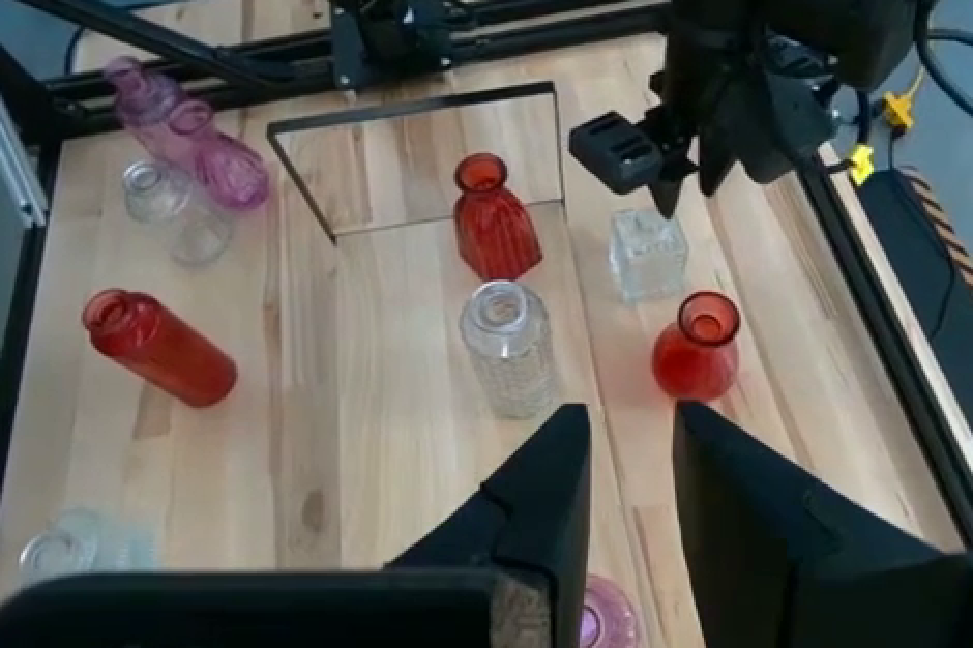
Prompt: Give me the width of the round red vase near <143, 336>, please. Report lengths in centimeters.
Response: Roughly 4.9 centimeters.

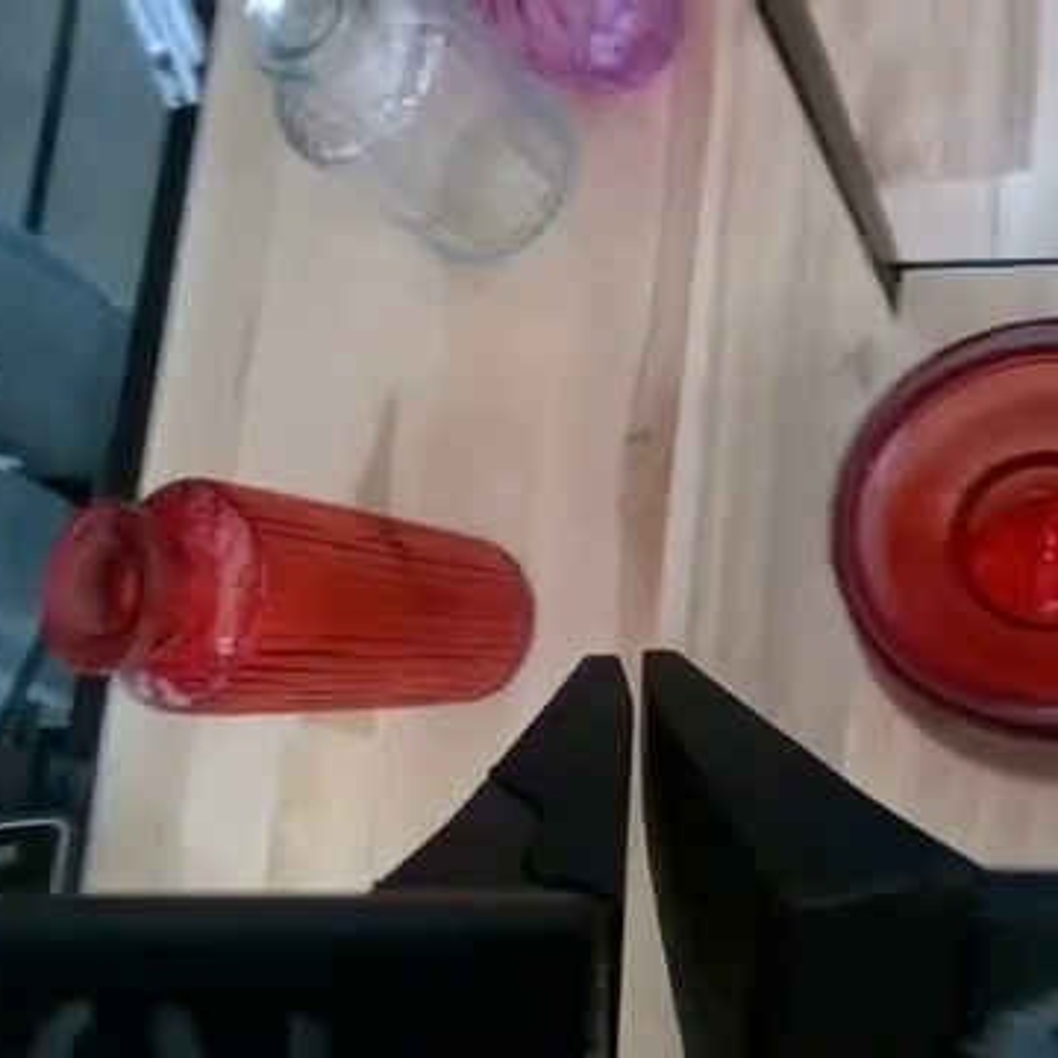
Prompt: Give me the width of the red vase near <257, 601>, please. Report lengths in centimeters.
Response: Roughly 4.8 centimeters.

